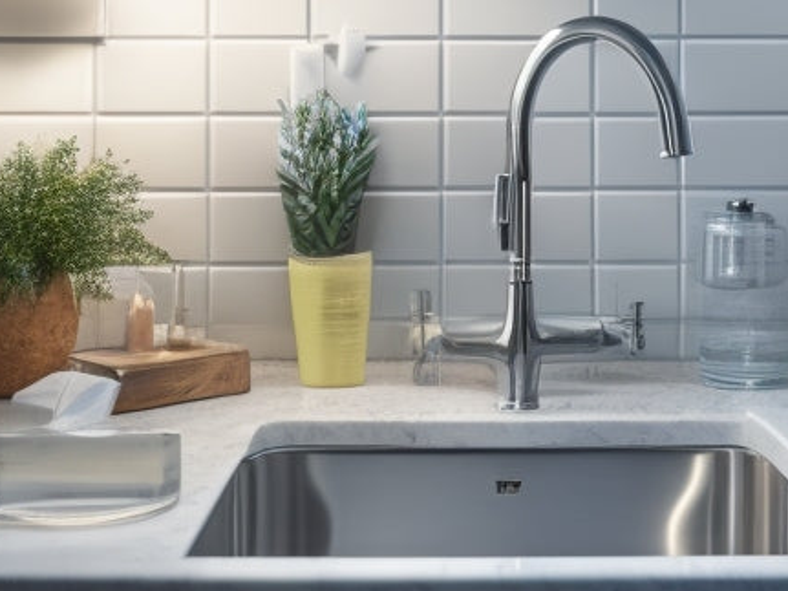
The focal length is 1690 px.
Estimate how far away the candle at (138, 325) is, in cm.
182.6
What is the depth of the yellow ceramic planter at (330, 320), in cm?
189.4
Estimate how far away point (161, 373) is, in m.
1.80
